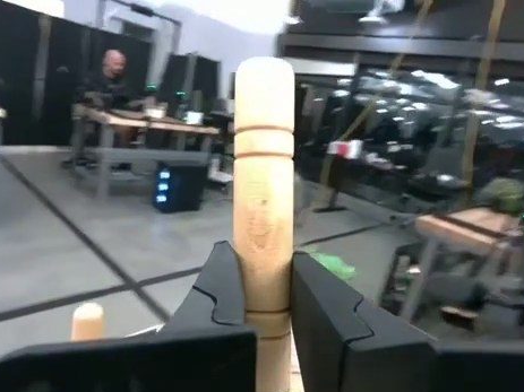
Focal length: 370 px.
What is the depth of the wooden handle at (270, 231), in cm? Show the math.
Physical span ≈ 1.6 cm
Opposite edges: (233, 231), (293, 232)
Apparent span = √((293 − 233)² + (232 − 231)²) = 60 px
Depth = focal length × physical span / apparent span = 370 × 1.6 / 60 = 9.9 cm
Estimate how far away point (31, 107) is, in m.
4.311
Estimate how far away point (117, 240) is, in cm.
279.5
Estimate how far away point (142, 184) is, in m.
4.288
